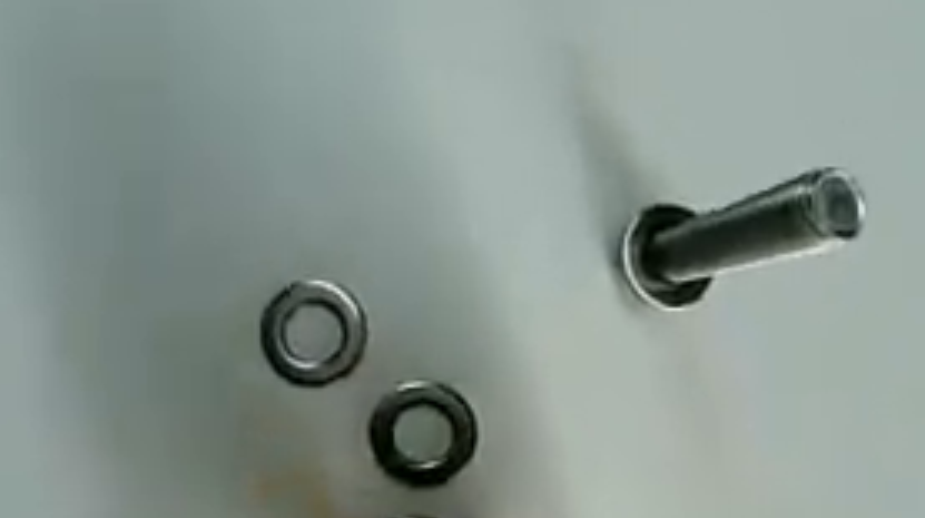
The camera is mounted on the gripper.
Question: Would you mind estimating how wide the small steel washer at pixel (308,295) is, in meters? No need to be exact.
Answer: 0.02 m

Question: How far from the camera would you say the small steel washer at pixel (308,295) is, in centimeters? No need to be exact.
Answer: 13 cm

